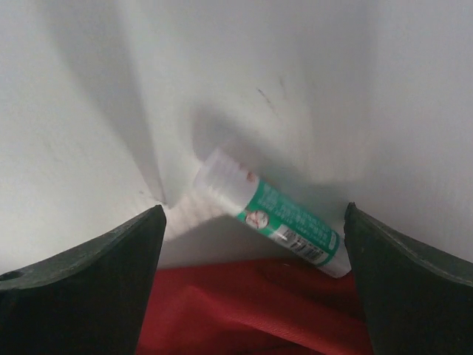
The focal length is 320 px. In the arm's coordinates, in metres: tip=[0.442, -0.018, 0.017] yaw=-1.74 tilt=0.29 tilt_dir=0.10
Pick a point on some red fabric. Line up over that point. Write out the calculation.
Red fabric: pixel (237, 318)
Spot straight below the gripper: (253, 213)
Offset right in the image ~ -0.005 m
Offset up in the image ~ -0.037 m
Image right, in the arm's axes = (cos(yaw), sin(yaw)) = (cos(-1.74), sin(-1.74)) = (-0.168, -0.986)
Image up, in the arm's axes = (-sin(yaw), cos(yaw)) = (0.986, -0.168)
Move = offset right * image right + offset up * image up = -0.005 * (-0.168, -0.986) + (-0.037) * (0.986, -0.168) = (-0.036, 0.011) m
Target = tip + move = (0.442, -0.018) + (-0.036, 0.011) = (0.406, -0.007) m
Length of the move = sqrt((-0.036)**2 + 0.011**2) = 0.038 m
Lined up before moving (within 0.02 m)? 0.038 >= 0.02, so no
